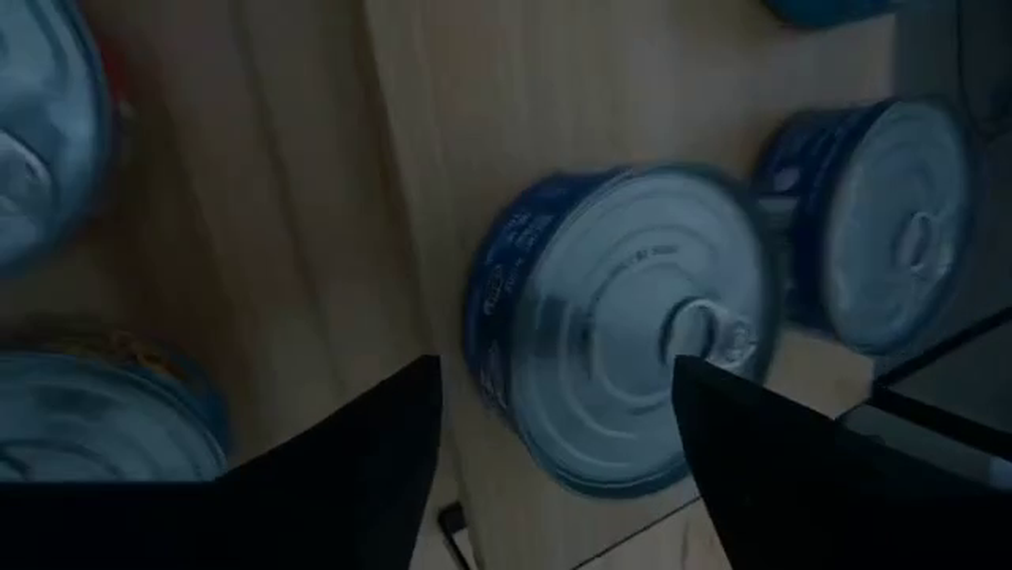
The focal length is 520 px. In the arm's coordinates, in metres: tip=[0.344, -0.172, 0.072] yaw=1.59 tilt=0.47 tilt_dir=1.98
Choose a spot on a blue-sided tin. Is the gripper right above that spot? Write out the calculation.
Blue-sided tin: at (623, 323)
Going straight down, the gripper lands at: (544, 366)
Error right in the picture ~ 0.022 m
Error up in the picture ~ 0.008 m
Picture right, in the arm's axes = (cos(yaw), sin(yaw)) = (cos(1.59), sin(1.59)) = (-0.019, 1.000)
Picture up, in the arm's axes = (-sin(yaw), cos(yaw)) = (-1.000, -0.019)
Move = error right * picture right + error up * picture up = 0.022 * (-0.019, 1.000) + 0.008 * (-1.000, -0.019) = (-0.008, 0.022) m
New position = tip + move = (0.344, -0.172) + (-0.008, 0.022) = (0.336, -0.150) m
Distance to move = sqrt((-0.008)**2 + 0.022**2) = 0.023 m
Lined up (within 0.02 m)? 0.023 >= 0.02, so no
